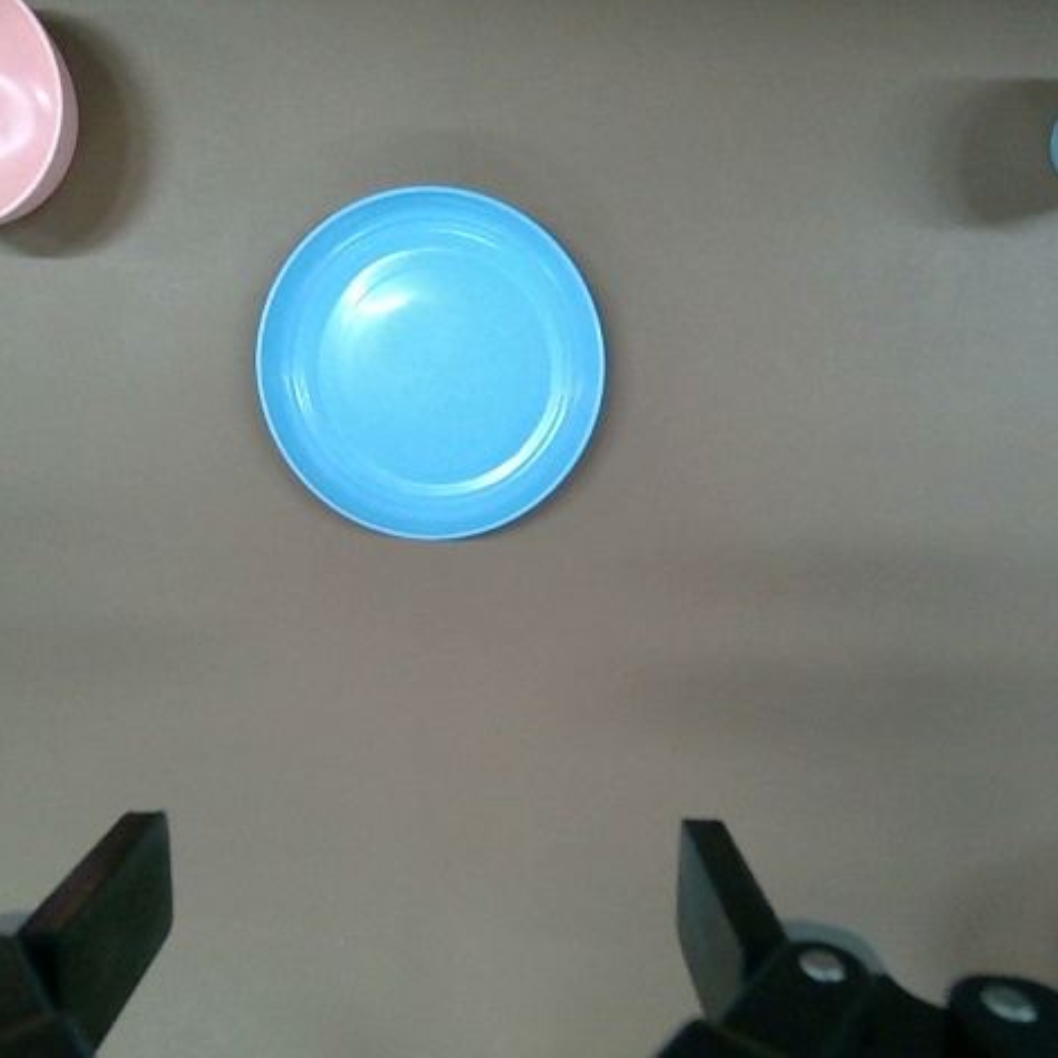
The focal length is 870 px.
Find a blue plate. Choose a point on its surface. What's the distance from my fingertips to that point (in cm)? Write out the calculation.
Where the fingertips would meet: pixel (432, 839), depth ~ 16.4 cm
Blue plate: pixel (431, 364), depth ~ 51.3 cm
Forward = object depth - fingertip depth = 51.3 - 16.4 = 34.9 cm
Right of the fingertips ~ -2.4 cm
Down from the fingertips ~ -15.4 cm
Straight-line distance = sqrt(forward**2 + right**2 + down**2) = sqrt(34.9**2 + (-2.4)**2 + (-15.4)**2) = 38.2 cm
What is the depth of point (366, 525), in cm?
52.0
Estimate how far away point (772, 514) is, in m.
0.526
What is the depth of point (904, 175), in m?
0.488
